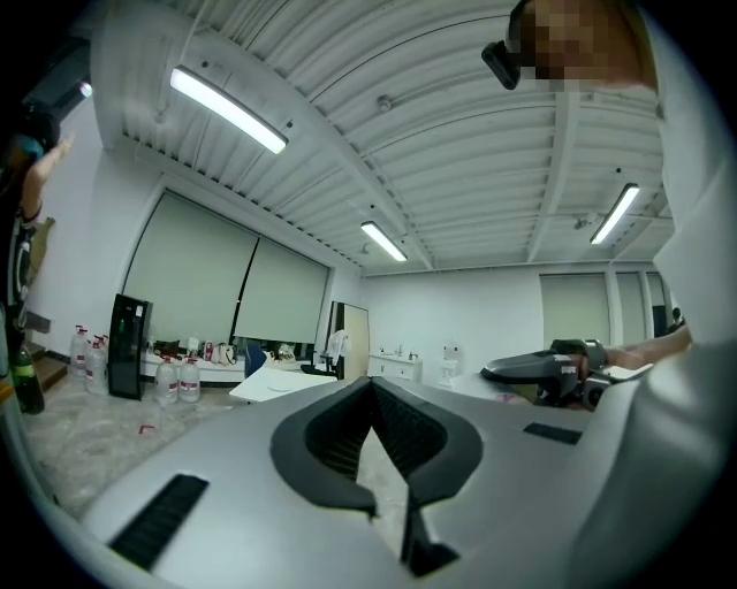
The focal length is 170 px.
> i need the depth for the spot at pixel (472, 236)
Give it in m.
2.74 meters
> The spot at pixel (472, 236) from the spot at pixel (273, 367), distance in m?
4.39 meters
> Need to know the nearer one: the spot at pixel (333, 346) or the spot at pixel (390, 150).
the spot at pixel (390, 150)
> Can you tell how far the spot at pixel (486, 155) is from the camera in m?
1.31 meters
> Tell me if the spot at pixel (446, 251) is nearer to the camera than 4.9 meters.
yes
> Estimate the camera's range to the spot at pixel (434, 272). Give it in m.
4.04 meters
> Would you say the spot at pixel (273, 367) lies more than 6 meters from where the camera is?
no
